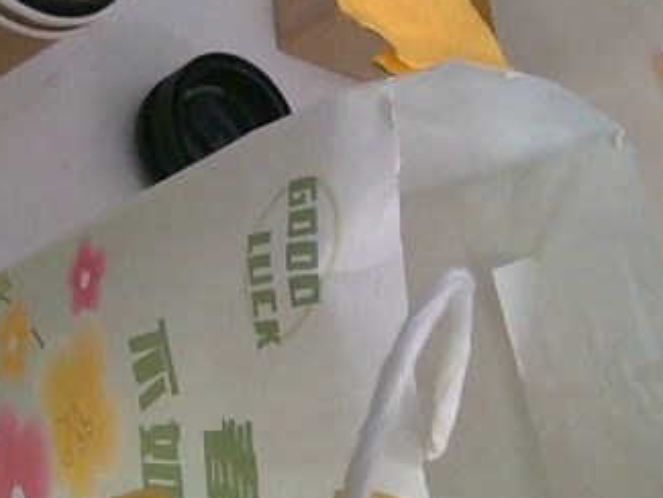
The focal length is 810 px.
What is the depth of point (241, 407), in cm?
17.1
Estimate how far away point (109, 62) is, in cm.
45.9
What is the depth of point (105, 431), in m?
0.214
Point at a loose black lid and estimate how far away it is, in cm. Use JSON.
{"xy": [213, 113], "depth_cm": 45.5}
